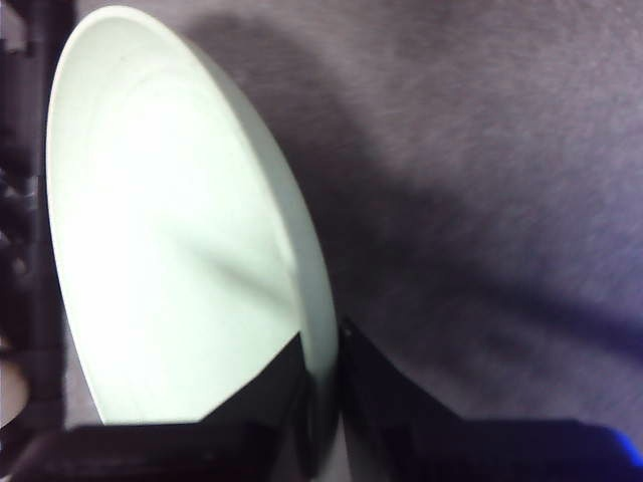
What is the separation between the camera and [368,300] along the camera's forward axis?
17.7 centimetres

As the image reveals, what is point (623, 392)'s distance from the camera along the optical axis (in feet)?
0.419

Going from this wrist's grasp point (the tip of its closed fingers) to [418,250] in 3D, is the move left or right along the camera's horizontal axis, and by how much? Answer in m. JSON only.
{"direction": "right", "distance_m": 0.032}

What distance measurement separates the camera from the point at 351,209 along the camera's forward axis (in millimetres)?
177

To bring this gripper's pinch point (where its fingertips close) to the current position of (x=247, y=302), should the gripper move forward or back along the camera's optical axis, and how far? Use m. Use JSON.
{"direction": "forward", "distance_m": 0.040}

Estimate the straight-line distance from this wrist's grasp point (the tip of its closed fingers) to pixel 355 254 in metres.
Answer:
0.052

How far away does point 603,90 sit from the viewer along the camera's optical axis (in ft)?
0.406

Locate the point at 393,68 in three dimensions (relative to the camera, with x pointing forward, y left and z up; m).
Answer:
(0.160, -0.022, 0.060)

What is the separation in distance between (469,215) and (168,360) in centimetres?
14.8

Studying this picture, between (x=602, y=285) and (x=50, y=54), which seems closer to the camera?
(x=602, y=285)

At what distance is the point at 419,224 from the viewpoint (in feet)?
0.525

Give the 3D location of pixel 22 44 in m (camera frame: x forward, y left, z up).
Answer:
(0.288, 0.193, 0.125)

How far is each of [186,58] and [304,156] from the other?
0.270 ft

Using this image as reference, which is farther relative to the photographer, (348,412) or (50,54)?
(50,54)

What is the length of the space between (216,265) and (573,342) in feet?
0.416

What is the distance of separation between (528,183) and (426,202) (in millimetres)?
33

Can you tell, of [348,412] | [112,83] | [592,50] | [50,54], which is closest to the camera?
[348,412]

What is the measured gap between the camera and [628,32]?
0.391 feet

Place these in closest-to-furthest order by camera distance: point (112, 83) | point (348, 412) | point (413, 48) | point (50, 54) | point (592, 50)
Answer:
1. point (348, 412)
2. point (592, 50)
3. point (413, 48)
4. point (112, 83)
5. point (50, 54)

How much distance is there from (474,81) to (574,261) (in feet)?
0.205

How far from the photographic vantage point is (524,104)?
5.35 inches

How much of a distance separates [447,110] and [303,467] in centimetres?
11.4

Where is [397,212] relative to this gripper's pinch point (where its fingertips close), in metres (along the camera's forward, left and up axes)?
(0.032, -0.025, 0.037)

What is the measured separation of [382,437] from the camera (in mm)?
68

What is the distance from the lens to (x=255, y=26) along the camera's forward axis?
198mm

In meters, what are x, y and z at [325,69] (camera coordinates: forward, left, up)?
(0.177, 0.002, 0.067)

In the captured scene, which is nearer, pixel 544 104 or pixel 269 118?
pixel 544 104
